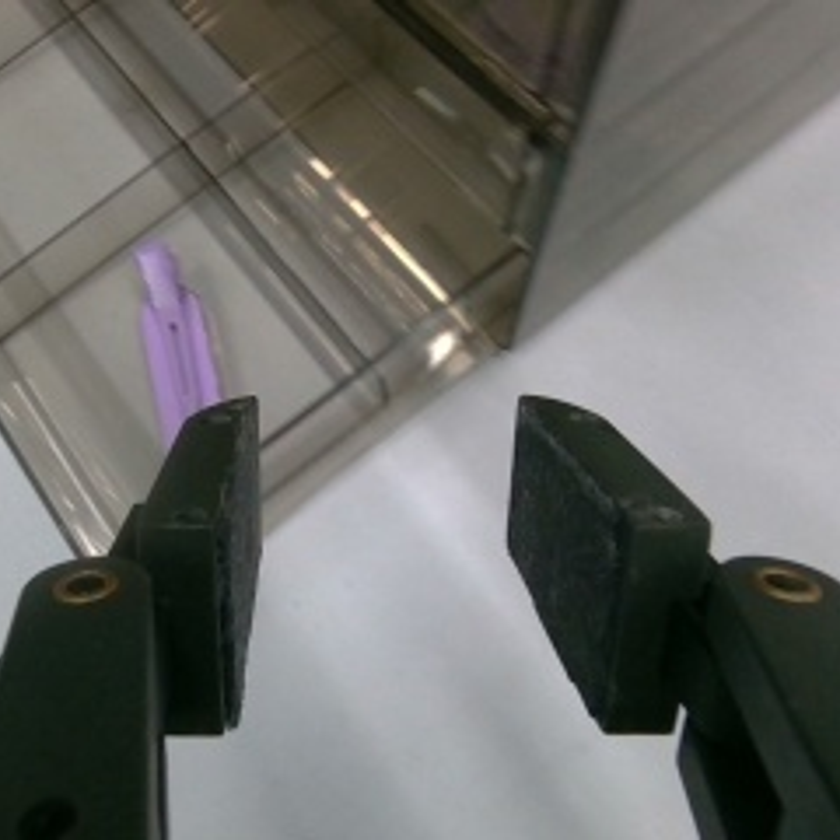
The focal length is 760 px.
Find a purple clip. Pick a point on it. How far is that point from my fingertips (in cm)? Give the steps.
Where the fingertips would meet: pixel (387, 463), depth ≈ 11.2 cm
Purple clip: pixel (176, 341), depth ≈ 17.3 cm
Ahead = object depth - fingertip depth = 17.3 - 11.2 = 6.1 cm
Right of the fingertips ≈ -4.3 cm
Down from the fingertips ≈ -2.4 cm
Total distance = sqrt(ahead^2 + right^2 + down^2) = sqrt(6.1^2 + (-4.3)^2 + (-2.4)^2) = 7.8 cm
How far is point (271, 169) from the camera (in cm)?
18.8
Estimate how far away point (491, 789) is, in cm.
14.3
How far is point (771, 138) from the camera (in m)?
0.170
